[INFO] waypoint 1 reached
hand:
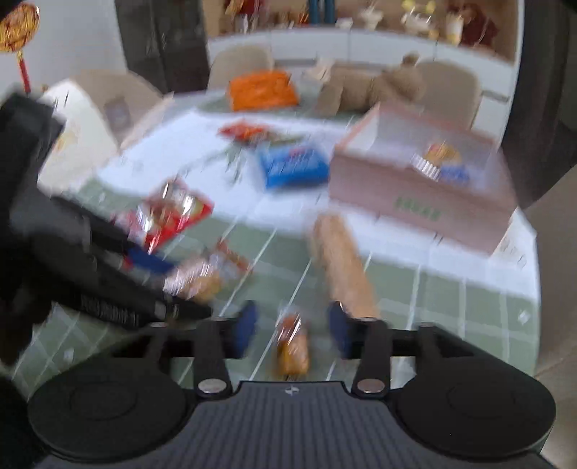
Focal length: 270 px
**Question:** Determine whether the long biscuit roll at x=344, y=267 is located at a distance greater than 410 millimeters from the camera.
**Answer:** Nope

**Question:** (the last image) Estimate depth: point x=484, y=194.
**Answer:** It's 202 millimeters away.

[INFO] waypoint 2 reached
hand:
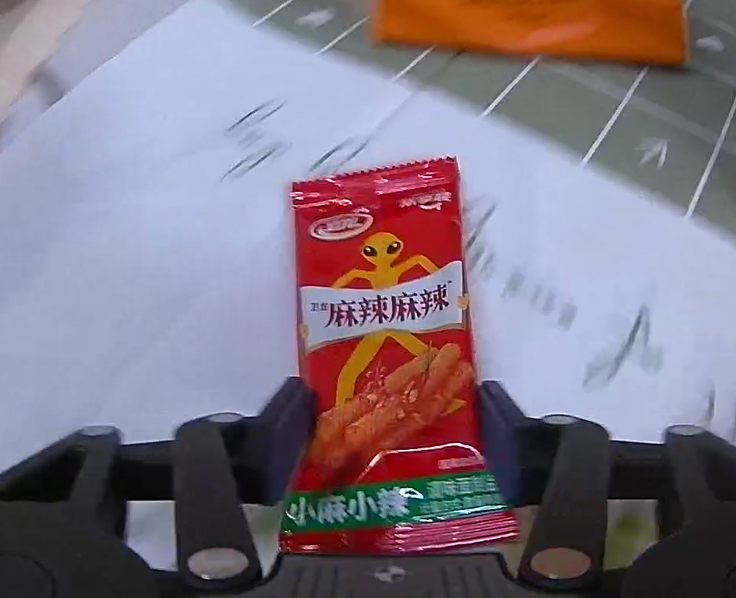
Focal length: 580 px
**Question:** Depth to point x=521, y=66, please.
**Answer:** That's 248 millimeters.

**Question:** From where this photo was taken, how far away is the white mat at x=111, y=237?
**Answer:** 228 millimeters, roughly.

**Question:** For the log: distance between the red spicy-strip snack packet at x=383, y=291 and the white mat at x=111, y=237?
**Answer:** Straight line: 123 millimeters.

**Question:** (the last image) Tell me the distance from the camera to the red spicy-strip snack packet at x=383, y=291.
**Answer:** Somewhere near 188 millimeters.

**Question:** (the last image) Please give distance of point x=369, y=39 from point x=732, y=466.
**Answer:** Looks like 258 millimeters.

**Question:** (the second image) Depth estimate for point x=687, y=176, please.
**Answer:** Estimated at 205 millimeters.

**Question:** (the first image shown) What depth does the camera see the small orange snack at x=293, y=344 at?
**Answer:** Roughly 166 millimeters from the viewpoint.

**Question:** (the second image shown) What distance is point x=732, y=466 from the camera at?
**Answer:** Estimated at 71 millimeters.

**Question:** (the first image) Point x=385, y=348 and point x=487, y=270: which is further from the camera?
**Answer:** point x=487, y=270

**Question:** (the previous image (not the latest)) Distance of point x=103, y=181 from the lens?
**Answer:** 378 millimeters or so.

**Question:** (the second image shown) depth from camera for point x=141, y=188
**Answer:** The camera is 240 millimeters from point x=141, y=188.

